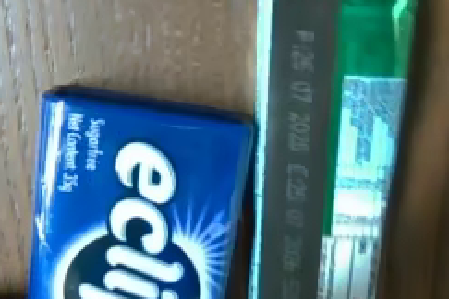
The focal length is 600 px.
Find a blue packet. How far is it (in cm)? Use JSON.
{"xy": [141, 159], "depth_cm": 11.4}
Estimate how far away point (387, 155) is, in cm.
12.3
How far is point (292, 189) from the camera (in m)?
0.120
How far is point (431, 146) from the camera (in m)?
0.147
